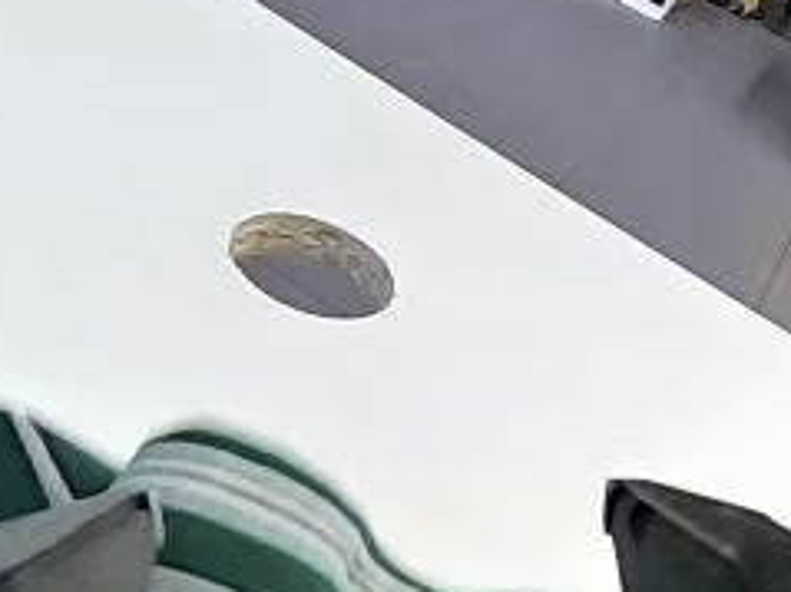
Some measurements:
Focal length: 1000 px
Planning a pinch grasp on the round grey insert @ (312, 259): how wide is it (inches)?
Around 2 inches, I'd say.
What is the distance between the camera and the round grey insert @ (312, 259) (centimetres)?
About 30 centimetres.
